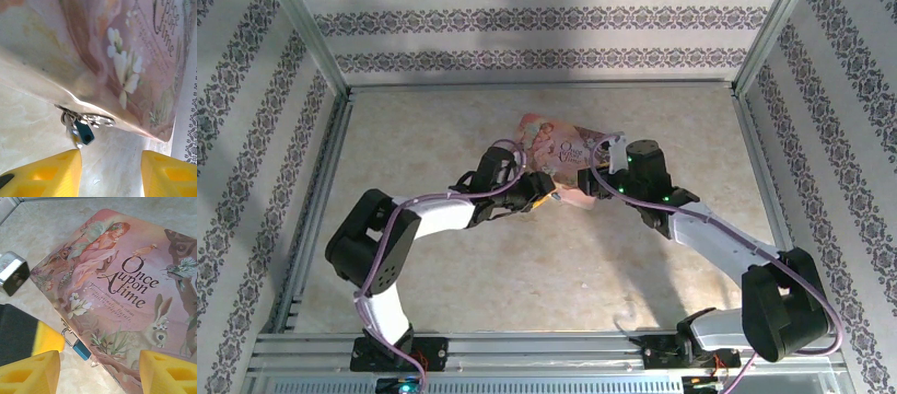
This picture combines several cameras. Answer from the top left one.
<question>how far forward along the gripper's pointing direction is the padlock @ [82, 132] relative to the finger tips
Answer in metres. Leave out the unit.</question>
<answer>0.015</answer>
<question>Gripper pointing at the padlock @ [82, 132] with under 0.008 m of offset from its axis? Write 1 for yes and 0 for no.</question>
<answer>0</answer>
